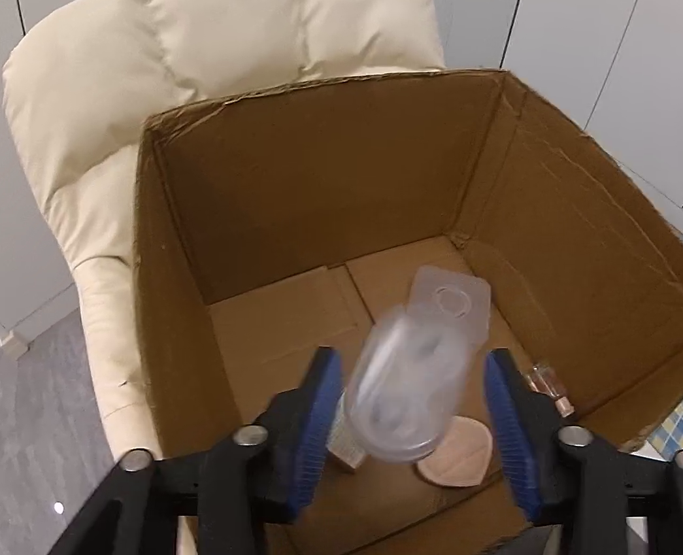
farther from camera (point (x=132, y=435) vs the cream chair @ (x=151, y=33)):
The cream chair @ (x=151, y=33).
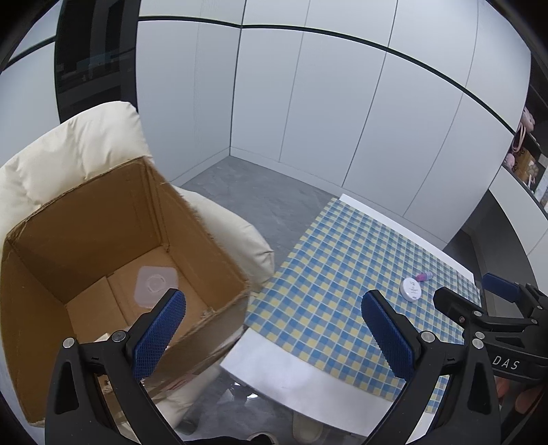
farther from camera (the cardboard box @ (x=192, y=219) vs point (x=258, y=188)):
Point (x=258, y=188).
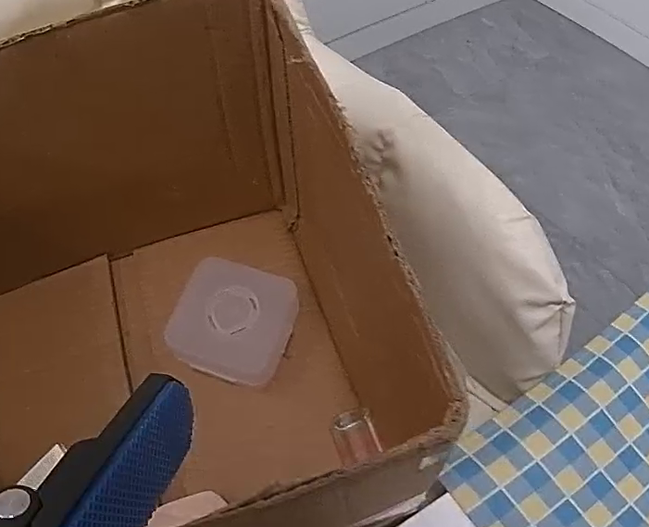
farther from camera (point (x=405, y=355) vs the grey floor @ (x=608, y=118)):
The grey floor @ (x=608, y=118).
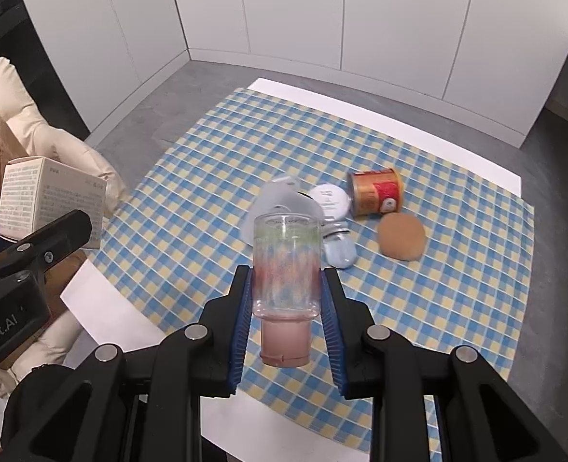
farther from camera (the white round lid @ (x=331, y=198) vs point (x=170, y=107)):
Point (x=170, y=107).
